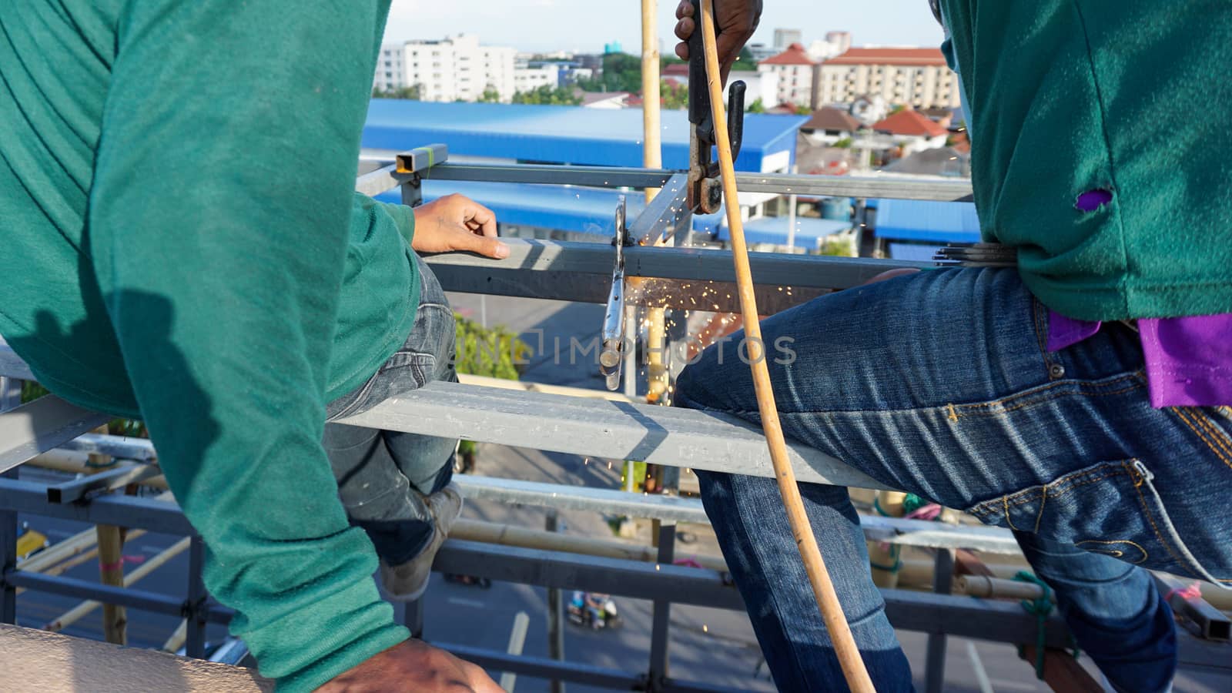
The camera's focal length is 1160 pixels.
- camera-to-sneaker seen at (422,564) distance: 1.76 m
- camera-to-blue jeans seen at (397,455) distance: 1.60 m
- width (the sneaker seen at (422,564)): 0.08 m
